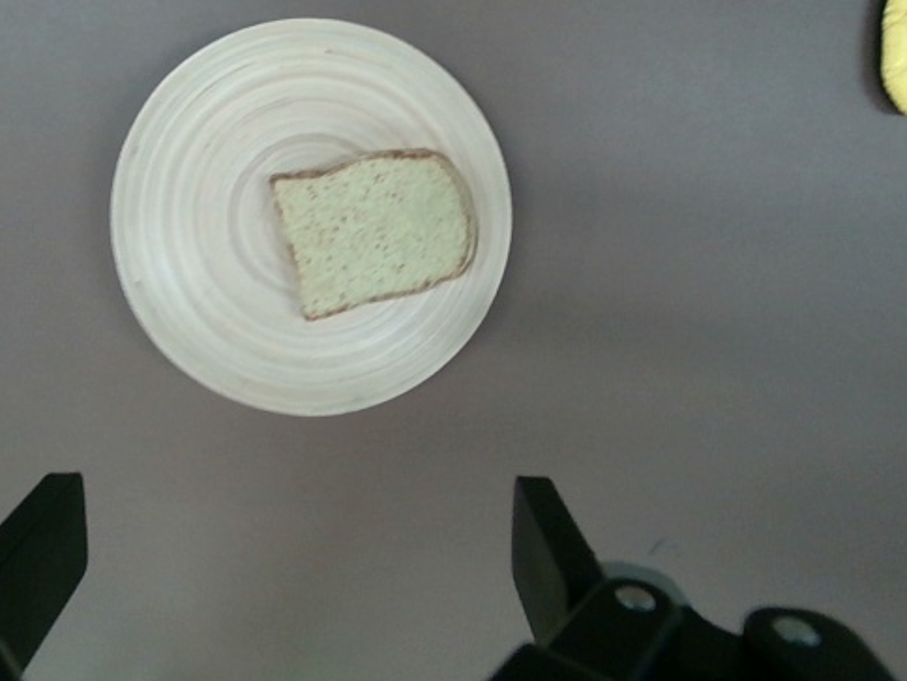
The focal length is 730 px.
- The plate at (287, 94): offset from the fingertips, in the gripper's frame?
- left 3.5 centimeters, up 14.2 centimeters, forward 40.8 centimeters
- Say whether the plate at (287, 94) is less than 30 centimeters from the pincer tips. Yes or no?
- no
